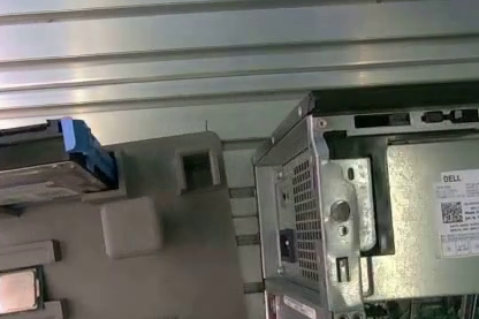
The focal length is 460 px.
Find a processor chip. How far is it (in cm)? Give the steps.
Position in the image: (16, 287)
Opposite edges: (15, 270), (20, 311)
Size in the image = √((20 - 15)² + (311 - 270)²) = 41 px
Actual size ≈ 3.2 cm
Distance from the camera = focal length · actual size / size in the image = 460 · 3.2 / 41 = 35.9 cm
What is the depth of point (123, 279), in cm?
36.7
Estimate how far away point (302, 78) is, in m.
0.385
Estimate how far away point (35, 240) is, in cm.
36.5
